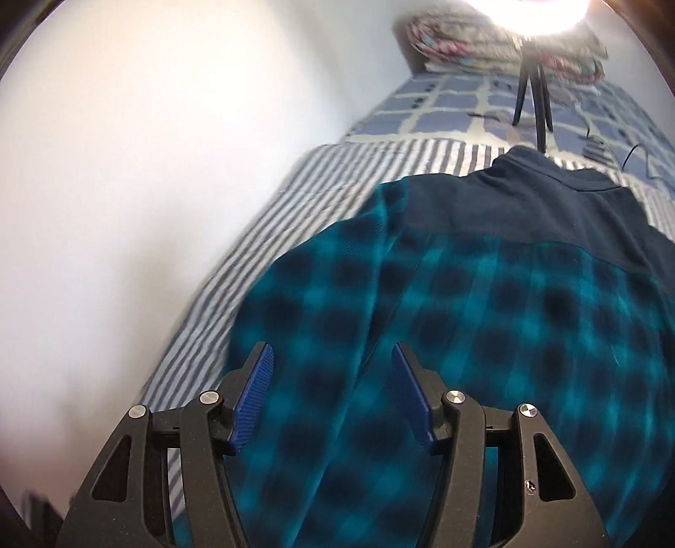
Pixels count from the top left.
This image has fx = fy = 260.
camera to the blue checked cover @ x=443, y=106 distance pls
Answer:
47.6 cm
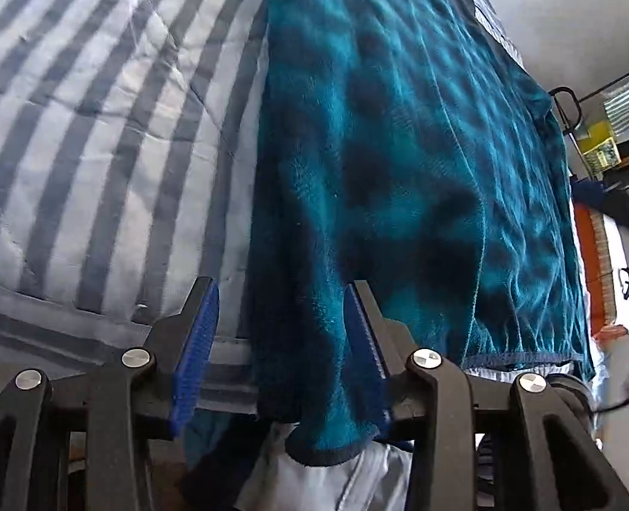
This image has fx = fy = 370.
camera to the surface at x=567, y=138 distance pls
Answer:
201.5 cm
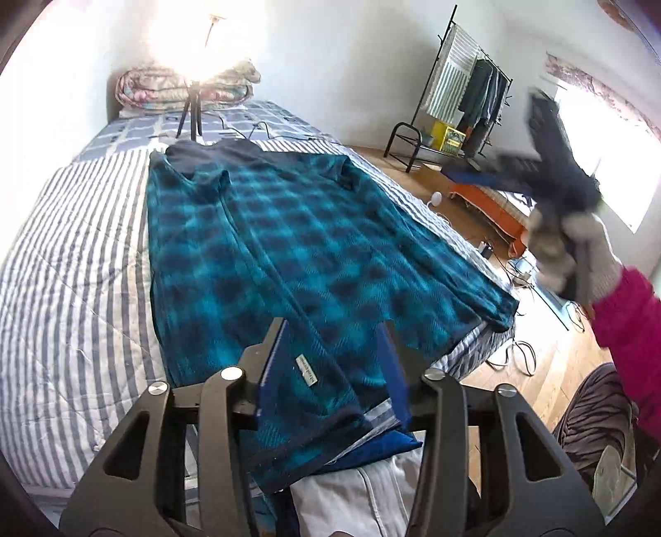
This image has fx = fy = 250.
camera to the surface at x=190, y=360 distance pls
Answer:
18.3 cm
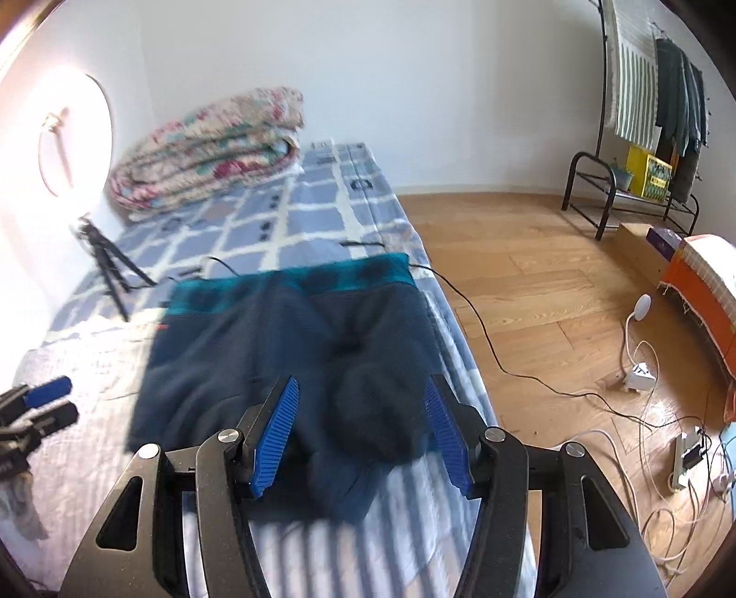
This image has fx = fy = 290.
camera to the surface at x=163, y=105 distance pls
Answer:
91.3 cm
